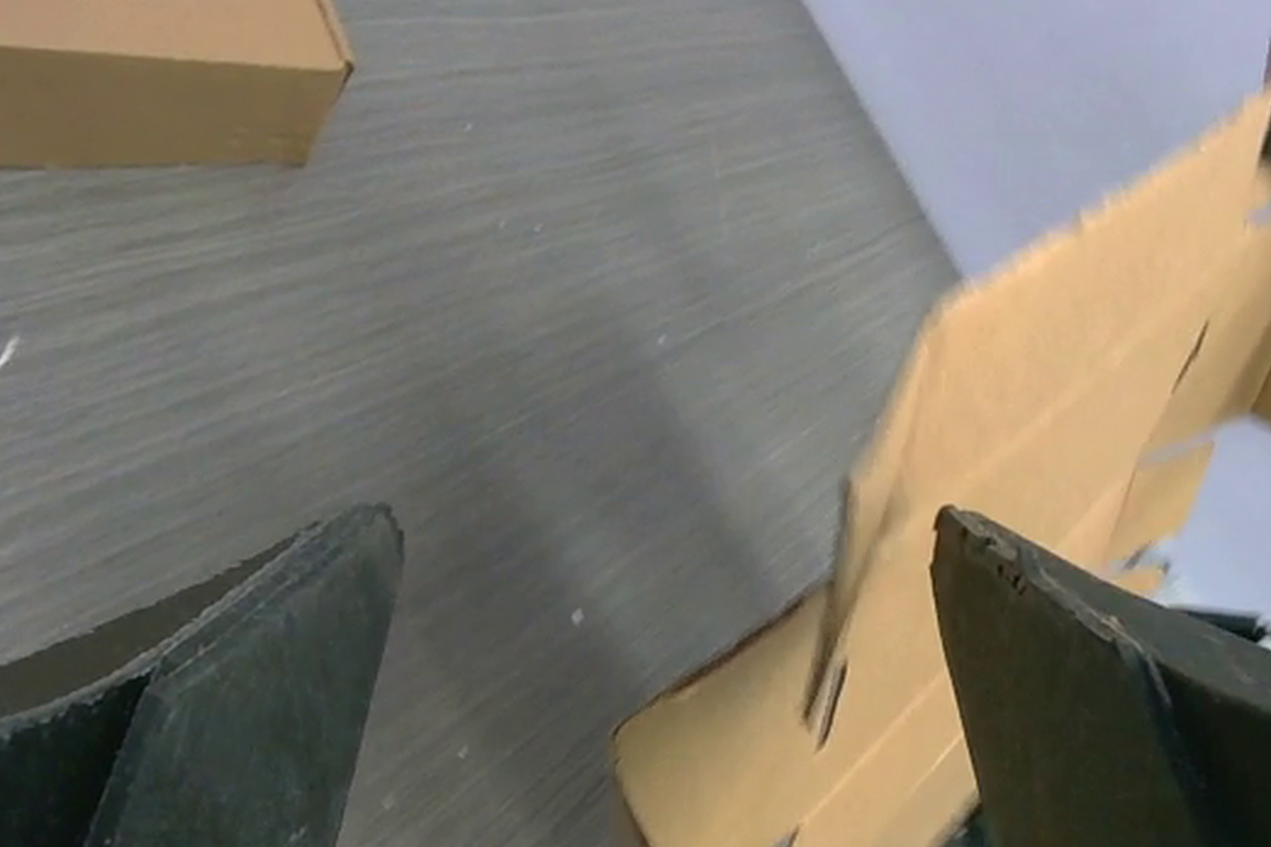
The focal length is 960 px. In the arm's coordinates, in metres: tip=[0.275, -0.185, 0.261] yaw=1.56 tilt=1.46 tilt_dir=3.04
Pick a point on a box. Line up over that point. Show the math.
Box: pixel (115, 1)
Spot straight below the gripper: (209, 774)
Error right in the image ≈ -0.108 m
Error up in the image ≈ 0.231 m
Image right, in the arm's axes = (cos(yaw), sin(yaw)) = (cos(1.56), sin(1.56)) = (0.011, 1.000)
Image up, in the arm's axes = (-sin(yaw), cos(yaw)) = (-1.000, 0.011)
Move = error right × image right + error up × image up = -0.108 × (0.011, 1.000) + 0.231 × (-1.000, 0.011) = (-0.232, -0.105) m
Goal = tip + move = (0.275, -0.185) + (-0.232, -0.105) = (0.043, -0.290) m
Length of the move = √((-0.232)² + (-0.105)²) = 0.255 m
Already lined up (within 0.02 m)? 0.255 ≥ 0.02, so no
